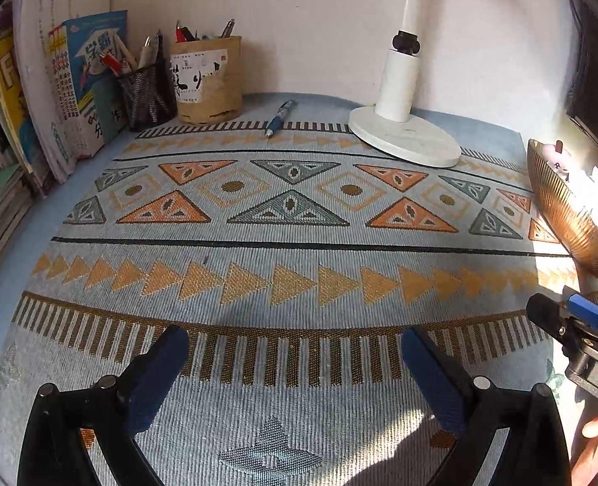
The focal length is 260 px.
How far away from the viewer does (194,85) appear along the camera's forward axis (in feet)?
0.842

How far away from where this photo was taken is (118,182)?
21.5 cm

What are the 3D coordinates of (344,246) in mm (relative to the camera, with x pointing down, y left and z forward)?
(2, -31, 170)

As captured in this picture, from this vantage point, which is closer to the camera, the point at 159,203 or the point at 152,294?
the point at 152,294

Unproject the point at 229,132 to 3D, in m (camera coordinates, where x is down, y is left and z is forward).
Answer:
(-0.135, 0.084, 0.285)

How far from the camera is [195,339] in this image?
120 mm

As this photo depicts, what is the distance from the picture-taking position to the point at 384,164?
0.252 metres

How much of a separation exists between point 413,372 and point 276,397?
0.206 ft

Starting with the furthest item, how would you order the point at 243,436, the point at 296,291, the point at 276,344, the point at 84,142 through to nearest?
1. the point at 84,142
2. the point at 296,291
3. the point at 276,344
4. the point at 243,436

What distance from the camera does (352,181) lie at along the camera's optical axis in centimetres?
22.3

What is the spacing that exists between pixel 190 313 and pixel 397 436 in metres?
0.127

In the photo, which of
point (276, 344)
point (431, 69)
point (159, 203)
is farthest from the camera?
point (431, 69)

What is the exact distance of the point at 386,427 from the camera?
0.094m

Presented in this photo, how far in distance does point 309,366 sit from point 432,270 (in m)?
0.107

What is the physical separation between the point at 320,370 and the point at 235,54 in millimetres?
344

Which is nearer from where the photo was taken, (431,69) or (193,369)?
(193,369)

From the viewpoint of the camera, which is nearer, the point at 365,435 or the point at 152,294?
the point at 365,435

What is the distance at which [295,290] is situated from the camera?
5.70 inches

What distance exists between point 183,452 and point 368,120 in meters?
0.364

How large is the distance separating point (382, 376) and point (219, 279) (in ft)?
0.348

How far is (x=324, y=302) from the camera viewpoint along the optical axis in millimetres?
141

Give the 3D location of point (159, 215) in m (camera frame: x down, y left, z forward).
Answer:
(-0.023, 0.111, 0.182)

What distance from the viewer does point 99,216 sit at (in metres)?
0.179
